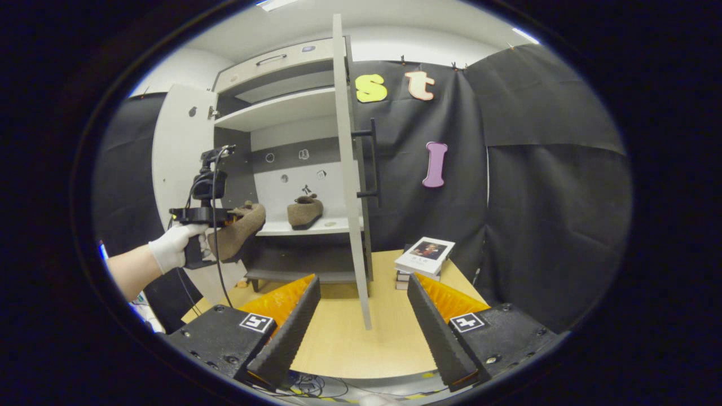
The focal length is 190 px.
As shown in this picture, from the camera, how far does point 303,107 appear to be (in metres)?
0.518

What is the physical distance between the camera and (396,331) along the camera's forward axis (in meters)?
0.414

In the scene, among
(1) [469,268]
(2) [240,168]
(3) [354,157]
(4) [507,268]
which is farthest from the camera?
(1) [469,268]

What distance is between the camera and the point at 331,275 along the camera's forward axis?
0.563 metres

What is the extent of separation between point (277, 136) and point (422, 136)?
2.516 ft

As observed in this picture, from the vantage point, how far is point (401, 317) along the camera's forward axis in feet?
1.553

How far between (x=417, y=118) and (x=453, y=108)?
27.2cm

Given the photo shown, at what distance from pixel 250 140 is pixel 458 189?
45.80 inches

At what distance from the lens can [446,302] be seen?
9.1 centimetres

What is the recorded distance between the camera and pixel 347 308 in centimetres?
53.6

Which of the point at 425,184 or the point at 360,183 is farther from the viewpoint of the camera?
the point at 425,184

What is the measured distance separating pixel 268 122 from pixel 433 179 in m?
0.907

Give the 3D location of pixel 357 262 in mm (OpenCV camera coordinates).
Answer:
(-6, 94, 262)

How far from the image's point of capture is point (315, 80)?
0.543m

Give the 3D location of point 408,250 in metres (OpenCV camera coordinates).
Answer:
(0.206, 0.211, 0.749)

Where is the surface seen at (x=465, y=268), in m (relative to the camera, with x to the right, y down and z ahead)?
(0.769, 0.513, 1.099)

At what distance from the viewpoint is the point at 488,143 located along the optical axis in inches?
32.09

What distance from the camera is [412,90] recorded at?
861mm

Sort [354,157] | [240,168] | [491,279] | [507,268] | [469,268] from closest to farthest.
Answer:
[354,157] → [240,168] → [507,268] → [491,279] → [469,268]

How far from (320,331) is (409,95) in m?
1.361

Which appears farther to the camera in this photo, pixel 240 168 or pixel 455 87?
pixel 455 87

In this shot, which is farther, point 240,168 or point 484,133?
point 484,133

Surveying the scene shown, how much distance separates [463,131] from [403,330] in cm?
114.8
